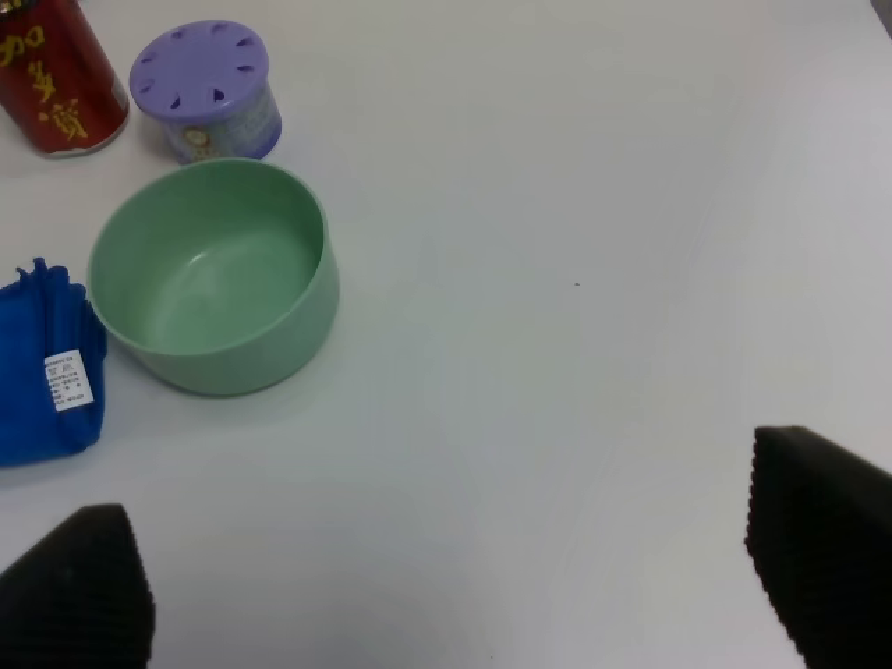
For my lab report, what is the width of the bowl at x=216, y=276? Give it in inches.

4.6

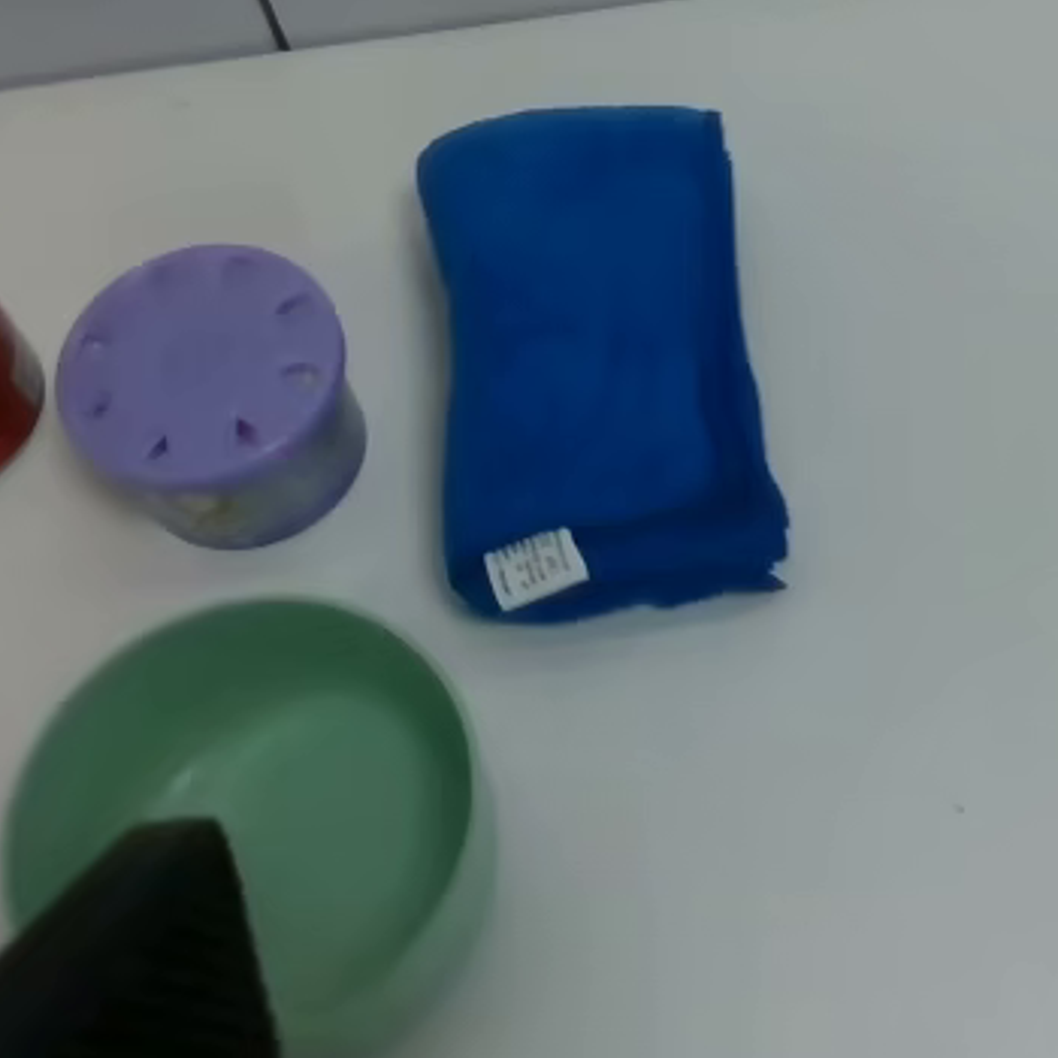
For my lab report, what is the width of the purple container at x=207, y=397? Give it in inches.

2.9

